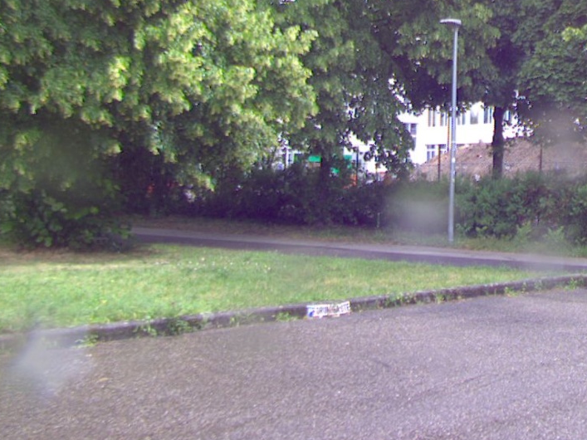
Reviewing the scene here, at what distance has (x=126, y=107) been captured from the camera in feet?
41.2

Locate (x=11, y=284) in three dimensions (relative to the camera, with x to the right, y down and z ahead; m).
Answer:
(-3.21, 0.71, 10.45)

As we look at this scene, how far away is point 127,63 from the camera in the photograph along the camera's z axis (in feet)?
40.9

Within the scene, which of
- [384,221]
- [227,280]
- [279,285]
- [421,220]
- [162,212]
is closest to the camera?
[279,285]

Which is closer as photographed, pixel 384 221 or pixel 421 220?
pixel 421 220

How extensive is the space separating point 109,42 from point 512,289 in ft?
22.4

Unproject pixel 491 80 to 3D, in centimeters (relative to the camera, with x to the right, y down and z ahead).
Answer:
(472, -319, 1914)

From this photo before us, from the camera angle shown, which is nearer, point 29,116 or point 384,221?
point 29,116

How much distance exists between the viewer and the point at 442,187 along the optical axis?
62.2ft

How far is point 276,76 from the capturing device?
47.3 ft

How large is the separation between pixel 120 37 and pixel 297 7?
6.00 m

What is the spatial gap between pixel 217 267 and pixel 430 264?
3.22m

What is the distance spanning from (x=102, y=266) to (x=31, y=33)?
172 inches

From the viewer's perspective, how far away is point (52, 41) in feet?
42.4

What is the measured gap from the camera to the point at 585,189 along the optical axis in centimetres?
1593

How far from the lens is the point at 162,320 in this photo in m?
8.01

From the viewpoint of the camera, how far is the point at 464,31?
18.2 meters

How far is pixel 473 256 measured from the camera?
46.6 feet

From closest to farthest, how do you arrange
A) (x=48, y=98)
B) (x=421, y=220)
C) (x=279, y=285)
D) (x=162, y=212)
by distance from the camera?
(x=279, y=285) → (x=48, y=98) → (x=421, y=220) → (x=162, y=212)

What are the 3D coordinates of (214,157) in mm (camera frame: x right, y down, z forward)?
(-1371, -1096, 15377)

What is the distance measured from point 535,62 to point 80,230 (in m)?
9.36

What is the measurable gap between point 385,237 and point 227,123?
5.86m

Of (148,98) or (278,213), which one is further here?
(278,213)
